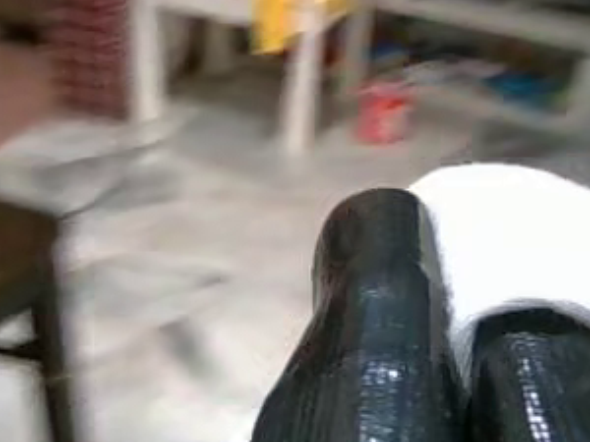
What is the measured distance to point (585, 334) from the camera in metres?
0.063

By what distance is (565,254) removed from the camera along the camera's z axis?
7.1 cm

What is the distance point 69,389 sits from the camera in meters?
0.962

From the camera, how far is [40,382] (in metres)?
0.944

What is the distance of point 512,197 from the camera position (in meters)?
0.081

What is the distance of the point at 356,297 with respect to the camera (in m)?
0.068

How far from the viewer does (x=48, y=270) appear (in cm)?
87.6

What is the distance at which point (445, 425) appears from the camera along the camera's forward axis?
6.0 cm
